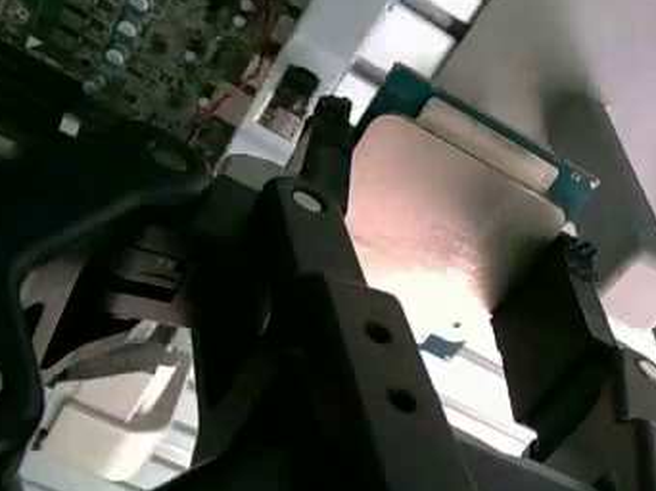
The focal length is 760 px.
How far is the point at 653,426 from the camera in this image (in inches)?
3.80

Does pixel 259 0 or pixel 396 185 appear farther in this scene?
pixel 259 0

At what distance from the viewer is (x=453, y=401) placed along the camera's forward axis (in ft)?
1.577

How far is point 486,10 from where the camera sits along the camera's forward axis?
0.340 m

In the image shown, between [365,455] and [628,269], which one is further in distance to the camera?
[628,269]

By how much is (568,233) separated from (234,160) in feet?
0.221

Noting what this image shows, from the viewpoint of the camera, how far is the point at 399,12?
0.350 m

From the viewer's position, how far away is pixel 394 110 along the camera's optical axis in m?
0.134

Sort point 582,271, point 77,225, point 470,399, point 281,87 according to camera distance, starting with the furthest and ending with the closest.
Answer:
1. point 470,399
2. point 281,87
3. point 582,271
4. point 77,225

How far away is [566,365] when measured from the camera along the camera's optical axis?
0.126 meters

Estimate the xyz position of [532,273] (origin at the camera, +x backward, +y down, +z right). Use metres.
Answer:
(-0.146, 0.005, 0.040)

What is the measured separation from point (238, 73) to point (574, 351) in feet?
0.839

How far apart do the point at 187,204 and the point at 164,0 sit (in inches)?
10.15

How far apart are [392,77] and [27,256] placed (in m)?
0.072

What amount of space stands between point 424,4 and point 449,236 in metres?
0.233

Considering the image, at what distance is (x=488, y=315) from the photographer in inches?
6.02

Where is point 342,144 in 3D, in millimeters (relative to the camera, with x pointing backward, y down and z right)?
(-132, -17, 3)

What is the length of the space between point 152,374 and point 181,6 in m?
0.167

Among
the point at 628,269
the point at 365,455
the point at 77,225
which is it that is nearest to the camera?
the point at 365,455

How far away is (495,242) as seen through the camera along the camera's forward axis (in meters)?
0.144

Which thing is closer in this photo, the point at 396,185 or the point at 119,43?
the point at 396,185

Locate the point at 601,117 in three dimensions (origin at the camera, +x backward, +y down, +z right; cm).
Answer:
(-34.0, -5.8, 12.5)

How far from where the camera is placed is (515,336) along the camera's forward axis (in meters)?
0.144
